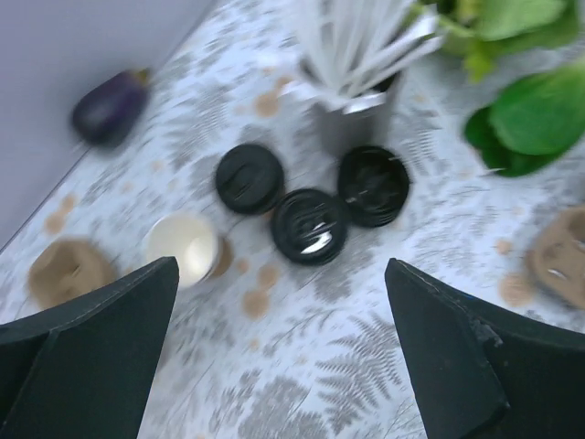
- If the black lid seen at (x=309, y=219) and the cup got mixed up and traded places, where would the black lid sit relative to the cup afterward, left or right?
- Left.
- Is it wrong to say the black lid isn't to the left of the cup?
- No.
